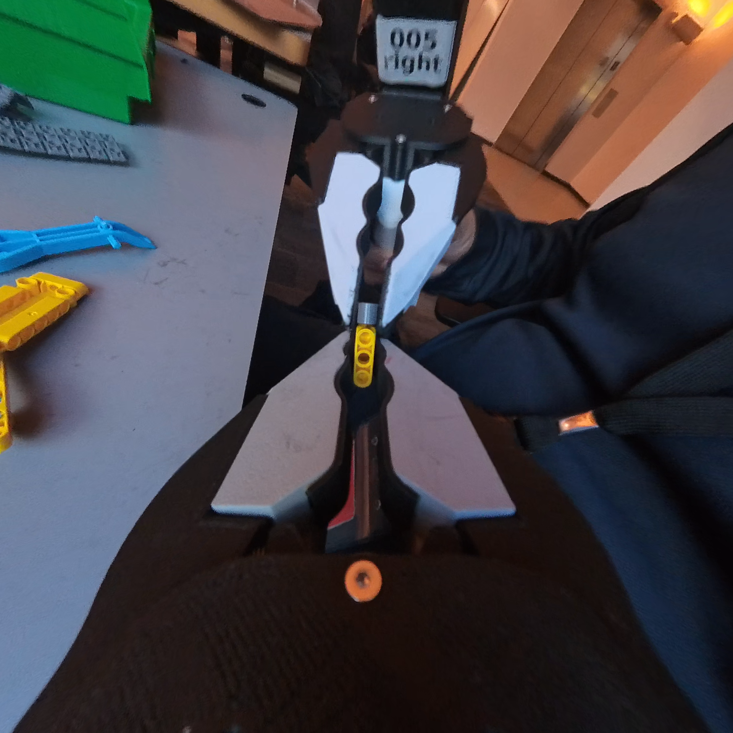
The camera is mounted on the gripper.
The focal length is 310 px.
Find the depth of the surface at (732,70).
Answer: I'd estimate 1847 millimetres.
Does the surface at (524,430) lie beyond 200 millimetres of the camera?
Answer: No.
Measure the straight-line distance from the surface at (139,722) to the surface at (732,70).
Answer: Somewhere around 3394 millimetres.
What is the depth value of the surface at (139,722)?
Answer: The depth is 37 millimetres.
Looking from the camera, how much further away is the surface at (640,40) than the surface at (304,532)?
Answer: The surface at (640,40) sits 3850 millimetres further back.
